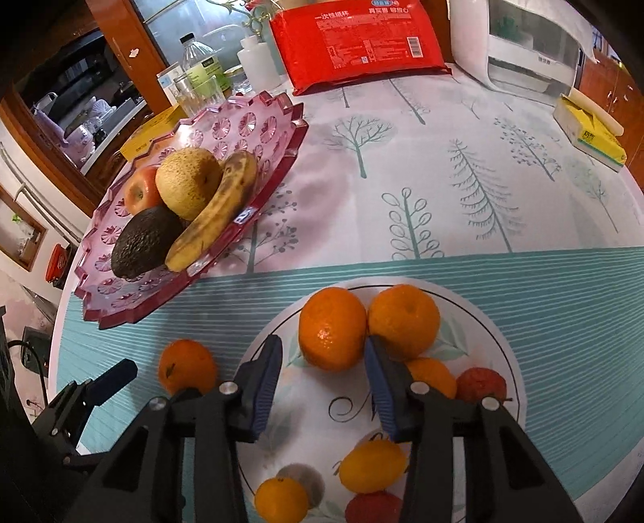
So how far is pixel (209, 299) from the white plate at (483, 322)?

About 20.8 cm apart.

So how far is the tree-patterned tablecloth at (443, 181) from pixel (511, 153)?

About 12.2 cm apart.

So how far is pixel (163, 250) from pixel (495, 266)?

About 27.0 cm apart.

